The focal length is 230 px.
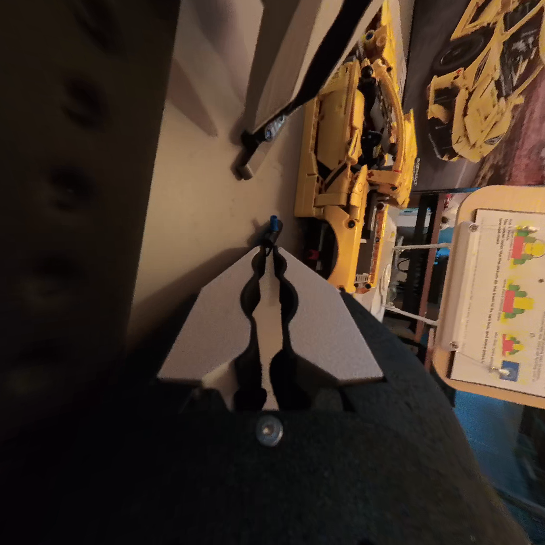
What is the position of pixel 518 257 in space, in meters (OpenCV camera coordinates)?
(0.388, -0.024, 0.361)

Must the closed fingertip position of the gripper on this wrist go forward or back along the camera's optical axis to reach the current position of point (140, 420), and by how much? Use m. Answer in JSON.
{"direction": "back", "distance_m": 0.098}

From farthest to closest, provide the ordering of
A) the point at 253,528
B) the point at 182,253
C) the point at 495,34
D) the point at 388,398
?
1. the point at 495,34
2. the point at 182,253
3. the point at 388,398
4. the point at 253,528

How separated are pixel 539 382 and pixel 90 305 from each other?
57.6 centimetres

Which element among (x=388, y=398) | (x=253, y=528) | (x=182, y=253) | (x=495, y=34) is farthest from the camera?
(x=495, y=34)

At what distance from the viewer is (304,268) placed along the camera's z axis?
0.111 m

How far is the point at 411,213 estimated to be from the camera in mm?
2689

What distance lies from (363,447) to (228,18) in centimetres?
17.3

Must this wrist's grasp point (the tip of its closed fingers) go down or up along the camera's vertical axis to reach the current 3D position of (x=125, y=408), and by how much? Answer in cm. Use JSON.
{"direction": "down", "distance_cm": 4.9}

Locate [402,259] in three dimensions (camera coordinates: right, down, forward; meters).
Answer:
(1.328, -0.138, 2.338)

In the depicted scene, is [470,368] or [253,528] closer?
[253,528]

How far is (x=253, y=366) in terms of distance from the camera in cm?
7.8

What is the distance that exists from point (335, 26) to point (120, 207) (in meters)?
0.119

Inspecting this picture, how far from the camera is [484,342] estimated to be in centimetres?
37.1

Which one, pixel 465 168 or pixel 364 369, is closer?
pixel 364 369

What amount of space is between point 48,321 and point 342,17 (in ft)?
0.502

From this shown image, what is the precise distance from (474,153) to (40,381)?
574 mm

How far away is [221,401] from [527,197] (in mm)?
532

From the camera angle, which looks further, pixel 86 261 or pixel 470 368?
pixel 470 368

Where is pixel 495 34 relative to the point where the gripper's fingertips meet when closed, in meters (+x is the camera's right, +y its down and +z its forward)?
(0.348, -0.356, 0.204)

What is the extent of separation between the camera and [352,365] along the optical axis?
0.067m

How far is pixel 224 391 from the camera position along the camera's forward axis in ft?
0.227

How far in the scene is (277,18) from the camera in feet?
0.233

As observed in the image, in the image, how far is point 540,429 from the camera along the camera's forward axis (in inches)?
108.08

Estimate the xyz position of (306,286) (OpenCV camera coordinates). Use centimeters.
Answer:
(1.5, 0.6, 9.9)

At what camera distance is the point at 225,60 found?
0.366ft

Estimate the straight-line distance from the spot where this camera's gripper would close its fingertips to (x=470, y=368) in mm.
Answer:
431
